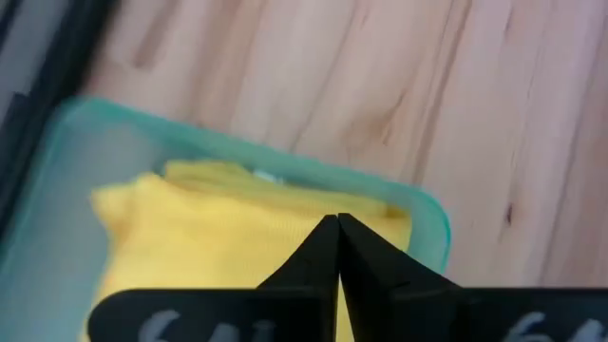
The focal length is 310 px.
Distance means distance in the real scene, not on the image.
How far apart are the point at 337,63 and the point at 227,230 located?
0.127 m

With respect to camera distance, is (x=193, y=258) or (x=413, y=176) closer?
(x=193, y=258)

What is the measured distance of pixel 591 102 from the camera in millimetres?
177

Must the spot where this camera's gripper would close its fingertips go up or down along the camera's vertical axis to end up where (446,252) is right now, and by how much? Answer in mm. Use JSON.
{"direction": "down", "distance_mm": 26}

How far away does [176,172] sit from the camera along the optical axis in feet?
0.561

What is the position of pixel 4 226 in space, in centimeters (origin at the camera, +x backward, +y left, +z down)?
(-20.5, 20.4, 3.5)

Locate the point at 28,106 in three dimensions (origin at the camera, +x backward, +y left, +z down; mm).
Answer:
(-209, 191, -46)

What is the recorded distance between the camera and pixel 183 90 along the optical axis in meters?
0.215

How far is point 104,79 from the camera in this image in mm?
225

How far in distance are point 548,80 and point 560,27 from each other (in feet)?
0.114

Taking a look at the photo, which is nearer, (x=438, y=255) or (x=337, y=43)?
(x=438, y=255)

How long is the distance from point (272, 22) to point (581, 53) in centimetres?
19.4

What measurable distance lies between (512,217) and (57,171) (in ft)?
0.986

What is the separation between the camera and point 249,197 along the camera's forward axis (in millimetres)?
157

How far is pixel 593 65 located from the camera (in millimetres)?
180

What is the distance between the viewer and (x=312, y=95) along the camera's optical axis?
0.202 metres

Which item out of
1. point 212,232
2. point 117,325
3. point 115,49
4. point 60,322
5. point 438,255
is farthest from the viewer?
point 115,49

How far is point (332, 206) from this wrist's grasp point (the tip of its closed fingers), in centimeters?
4.7

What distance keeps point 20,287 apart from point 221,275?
164 millimetres

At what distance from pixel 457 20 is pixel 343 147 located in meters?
0.110

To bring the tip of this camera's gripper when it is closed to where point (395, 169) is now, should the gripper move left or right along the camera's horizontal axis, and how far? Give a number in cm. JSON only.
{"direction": "right", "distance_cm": 4.4}

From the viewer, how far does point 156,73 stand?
22.0 cm

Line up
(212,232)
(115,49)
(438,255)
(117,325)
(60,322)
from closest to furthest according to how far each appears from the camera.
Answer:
(117,325)
(212,232)
(438,255)
(60,322)
(115,49)

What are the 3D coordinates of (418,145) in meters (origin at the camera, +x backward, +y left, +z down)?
(-0.188, -0.068, -0.017)

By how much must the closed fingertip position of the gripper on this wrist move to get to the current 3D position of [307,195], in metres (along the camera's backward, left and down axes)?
(-0.049, 0.010, -0.008)

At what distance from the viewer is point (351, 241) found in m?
0.082

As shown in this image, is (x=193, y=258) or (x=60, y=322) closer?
(x=193, y=258)
